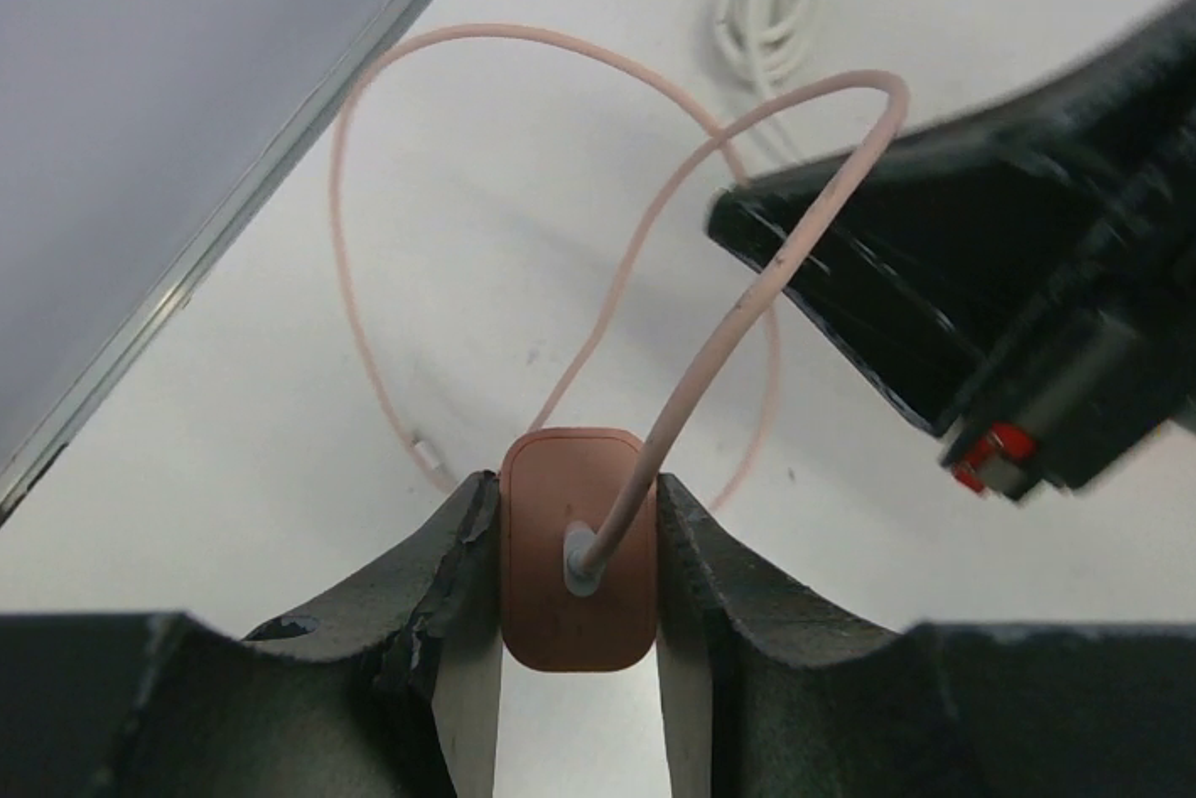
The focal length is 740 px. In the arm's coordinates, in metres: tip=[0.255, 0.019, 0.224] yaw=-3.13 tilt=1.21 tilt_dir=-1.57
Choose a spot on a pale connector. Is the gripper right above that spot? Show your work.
Pale connector: at (581, 555)
Where the gripper would land: (582, 492)
Error right in the picture ~ 0.000 m
Error up in the picture ~ -0.015 m
Picture right, in the arm's axes = (cos(yaw), sin(yaw)) = (cos(-3.13), sin(-3.13)) = (-1.000, -0.012)
Picture up, in the arm's axes = (-sin(yaw), cos(yaw)) = (0.012, -1.000)
Move = error right * picture right + error up * picture up = 0.000 * (-1.000, -0.012) + (-0.015) * (0.012, -1.000) = (0.000, 0.015) m
New position = tip + move = (0.255, 0.019) + (0.000, 0.015) = (0.255, 0.034) m
Length of the move = sqrt(0.000**2 + 0.015**2) = 0.015 m
Lined up (within 0.02 m)? 0.015 < 0.02, so yes
